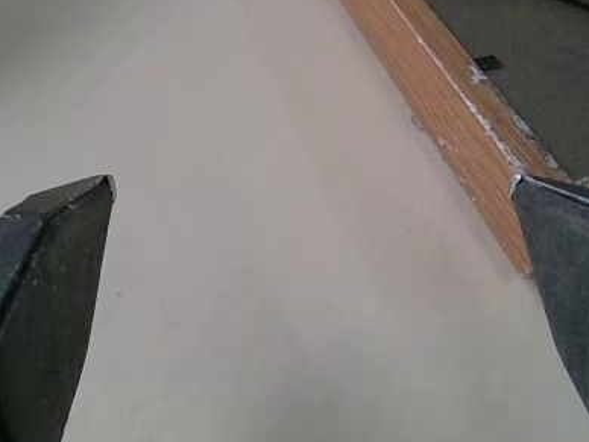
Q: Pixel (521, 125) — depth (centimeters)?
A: Approximately 15.4 cm
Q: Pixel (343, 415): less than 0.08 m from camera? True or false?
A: False
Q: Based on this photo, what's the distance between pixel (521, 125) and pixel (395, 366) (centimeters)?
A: Approximately 6.9 cm
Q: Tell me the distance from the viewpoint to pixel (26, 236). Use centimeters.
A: Approximately 7.3 cm
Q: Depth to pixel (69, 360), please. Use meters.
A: Approximately 0.083 m
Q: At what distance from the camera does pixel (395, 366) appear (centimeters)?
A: Approximately 13.9 cm
